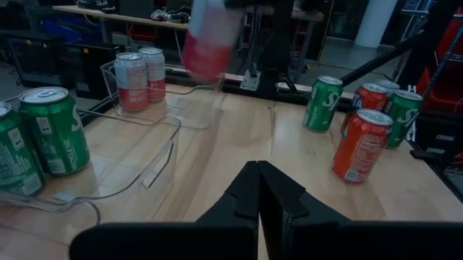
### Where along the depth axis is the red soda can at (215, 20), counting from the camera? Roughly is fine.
In this image, the depth of the red soda can at (215, 20) is roughly 28 centimetres.

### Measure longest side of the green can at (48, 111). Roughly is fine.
The length of the green can at (48, 111) is about 13 centimetres.

